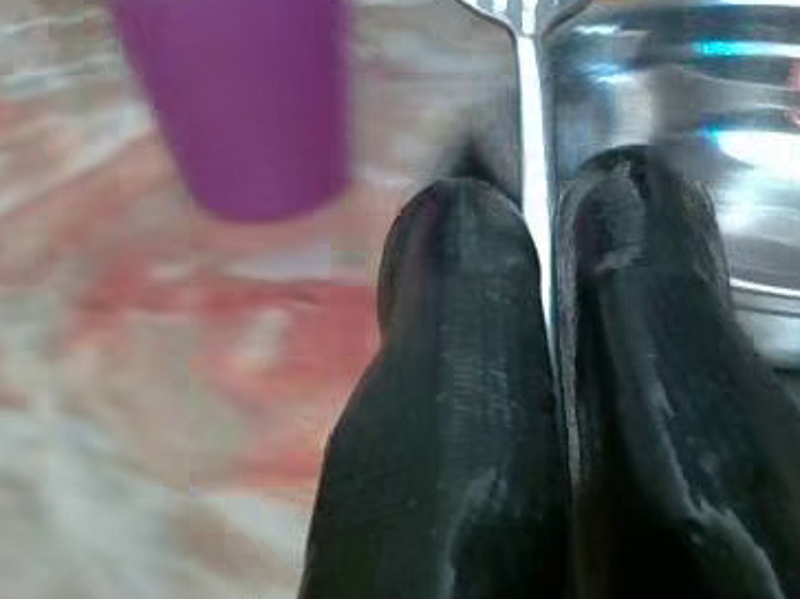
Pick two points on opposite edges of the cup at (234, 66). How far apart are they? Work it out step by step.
True size ≈ 5.8 cm
Opposite edges: (135, 74), (348, 58)
Size in the image = sqrt((348 - 135)^2 + (74 - 58)^2) = 214 px
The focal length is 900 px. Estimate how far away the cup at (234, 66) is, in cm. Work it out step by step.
Distance from the camera = focal length * true size / size in the image = 900 * 5.8 / 214 = 24.4 cm
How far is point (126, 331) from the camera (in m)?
0.24
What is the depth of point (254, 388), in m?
0.22
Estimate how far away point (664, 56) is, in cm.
24.7
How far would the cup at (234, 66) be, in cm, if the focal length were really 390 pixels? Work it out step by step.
Distance from the camera = focal length * true size / size in the image = 390 * 5.8 / 214 = 10.6 cm
